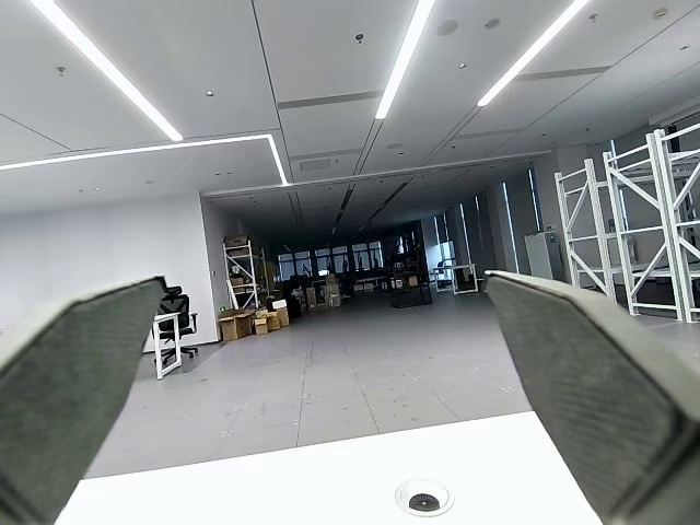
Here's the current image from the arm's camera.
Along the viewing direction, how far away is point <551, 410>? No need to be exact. 7 cm
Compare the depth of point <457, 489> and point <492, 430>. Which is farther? point <492, 430>
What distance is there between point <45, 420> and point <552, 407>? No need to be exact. 9 cm
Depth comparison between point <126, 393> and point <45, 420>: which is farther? point <126, 393>
